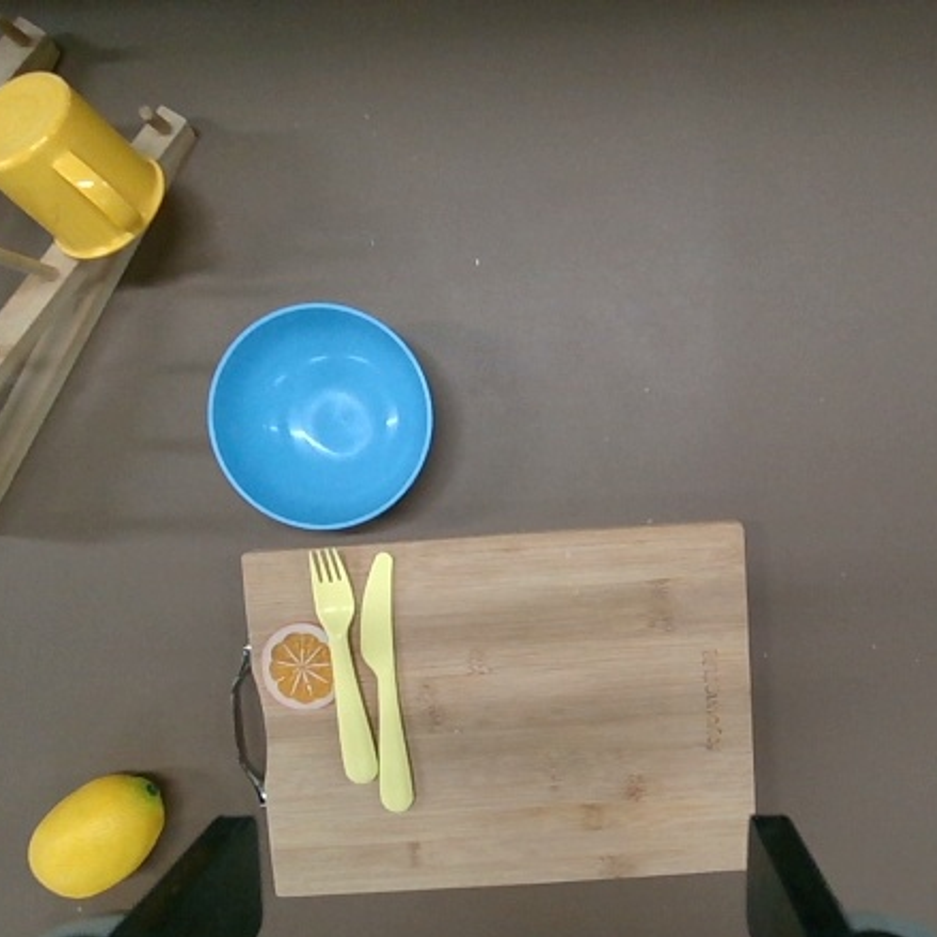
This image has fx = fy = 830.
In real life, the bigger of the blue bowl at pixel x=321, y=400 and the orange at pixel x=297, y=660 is the blue bowl.
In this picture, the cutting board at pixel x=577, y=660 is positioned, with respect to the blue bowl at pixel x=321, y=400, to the right.
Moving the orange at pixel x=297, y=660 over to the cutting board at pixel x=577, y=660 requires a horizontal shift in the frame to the right.
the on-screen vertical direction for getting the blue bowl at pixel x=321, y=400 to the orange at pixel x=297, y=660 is down
